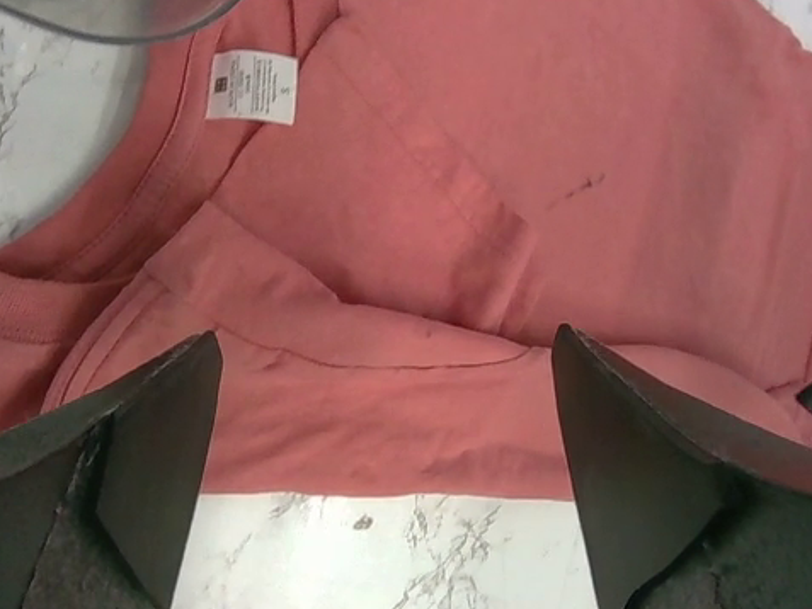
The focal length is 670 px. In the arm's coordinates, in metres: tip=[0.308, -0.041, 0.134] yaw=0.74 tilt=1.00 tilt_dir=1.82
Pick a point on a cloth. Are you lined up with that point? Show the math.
Cloth: at (557, 125)
Going straight down, the gripper lands at: (220, 308)
Gap right in the image ≈ 0.204 m
Gap up in the image ≈ 0.083 m
Image right, in the arm's axes = (cos(yaw), sin(yaw)) = (cos(0.74), sin(0.74)) = (0.738, 0.674)
Image up, in the arm's axes = (-sin(yaw), cos(yaw)) = (-0.674, 0.738)
Move = gap right * image right + gap up * image up = 0.204 * (0.738, 0.674) + 0.083 * (-0.674, 0.738) = (0.095, 0.199) m
Target = tip + move = (0.308, -0.041) + (0.095, 0.199) = (0.403, 0.158) m
Length of the move = sqrt(0.095^2 + 0.199^2) = 0.221 m
Lined up (within 0.02 m)? 0.221 >= 0.02, so no
